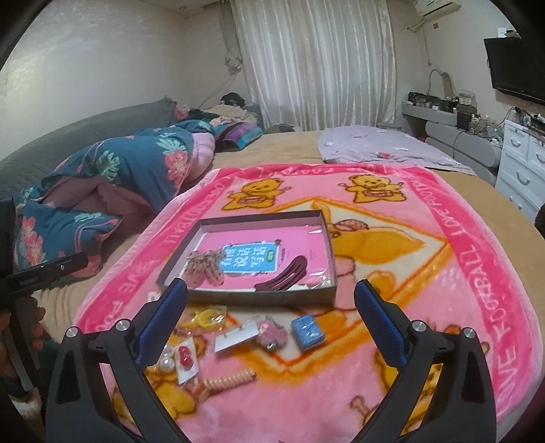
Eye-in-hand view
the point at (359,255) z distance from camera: 0.369 meters
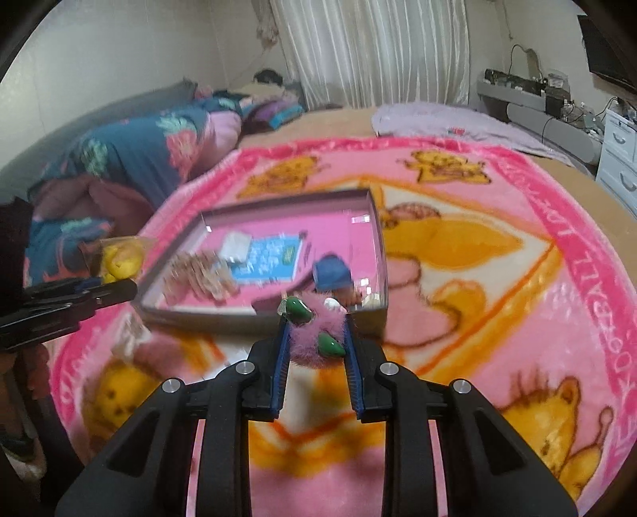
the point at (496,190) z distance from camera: 0.353 meters
